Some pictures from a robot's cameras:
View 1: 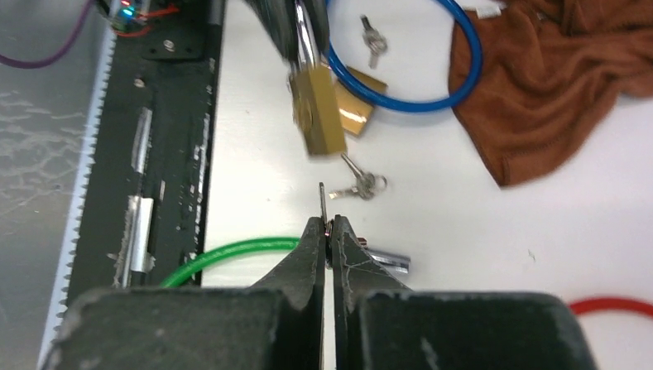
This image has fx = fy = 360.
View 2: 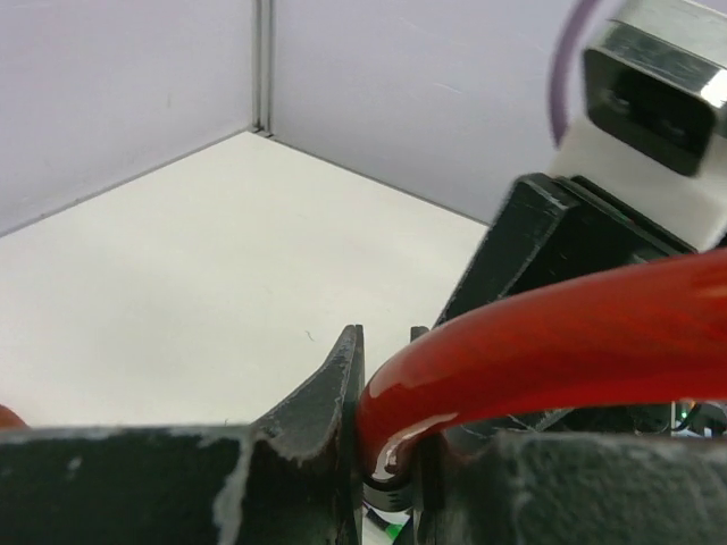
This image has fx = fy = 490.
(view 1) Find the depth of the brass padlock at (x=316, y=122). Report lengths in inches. 5
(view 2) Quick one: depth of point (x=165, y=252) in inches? 25
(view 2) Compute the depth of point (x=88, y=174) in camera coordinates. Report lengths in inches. 29
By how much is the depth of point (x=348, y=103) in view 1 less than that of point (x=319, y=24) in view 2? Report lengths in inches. 19
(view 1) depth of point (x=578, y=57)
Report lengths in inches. 14
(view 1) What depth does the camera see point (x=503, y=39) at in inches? 15
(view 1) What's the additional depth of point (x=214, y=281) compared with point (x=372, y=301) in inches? 12
